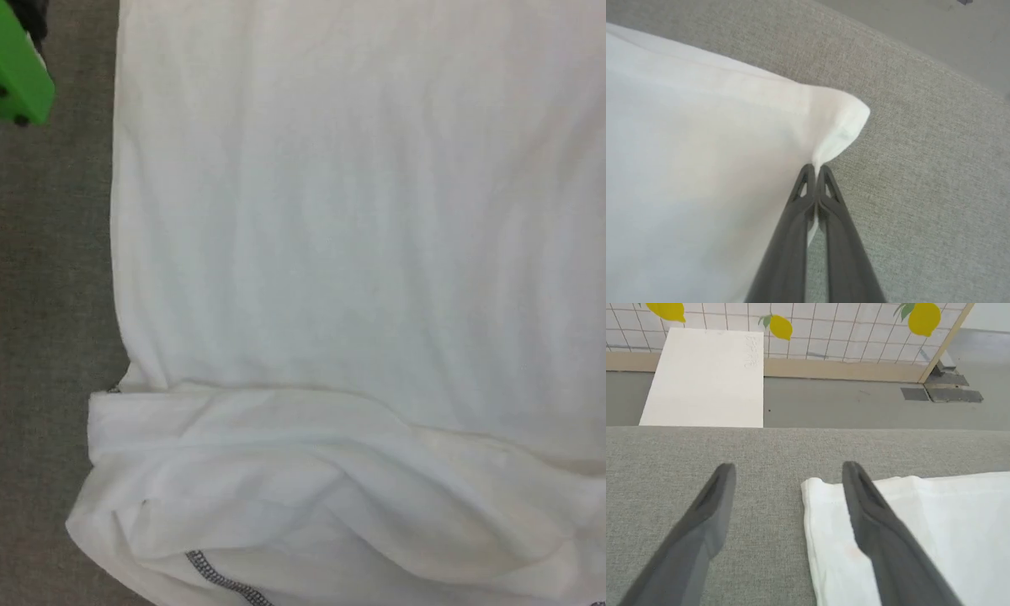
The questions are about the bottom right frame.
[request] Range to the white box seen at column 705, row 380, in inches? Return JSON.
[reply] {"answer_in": 21.9}
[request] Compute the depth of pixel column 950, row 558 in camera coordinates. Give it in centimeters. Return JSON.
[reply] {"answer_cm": 19.8}
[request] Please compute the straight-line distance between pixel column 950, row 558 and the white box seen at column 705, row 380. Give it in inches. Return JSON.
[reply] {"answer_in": 20.6}
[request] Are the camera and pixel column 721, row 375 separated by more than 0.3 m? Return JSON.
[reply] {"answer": true}
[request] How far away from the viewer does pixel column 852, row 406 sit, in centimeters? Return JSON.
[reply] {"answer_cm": 78.4}
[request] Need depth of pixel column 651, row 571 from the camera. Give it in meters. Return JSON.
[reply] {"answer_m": 0.062}
